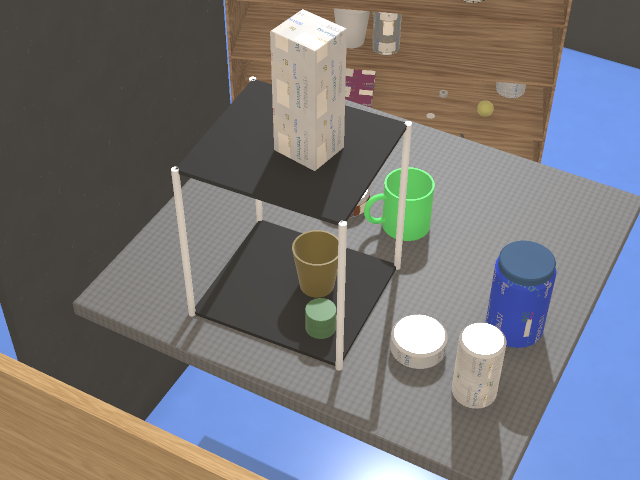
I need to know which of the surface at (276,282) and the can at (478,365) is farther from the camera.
The surface at (276,282).
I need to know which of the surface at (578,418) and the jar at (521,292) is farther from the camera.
The surface at (578,418).
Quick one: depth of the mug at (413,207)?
1.8 metres.
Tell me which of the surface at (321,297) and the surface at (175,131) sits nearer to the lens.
The surface at (321,297).
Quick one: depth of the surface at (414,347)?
1.6 metres.
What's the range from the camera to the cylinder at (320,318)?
1.6 metres.
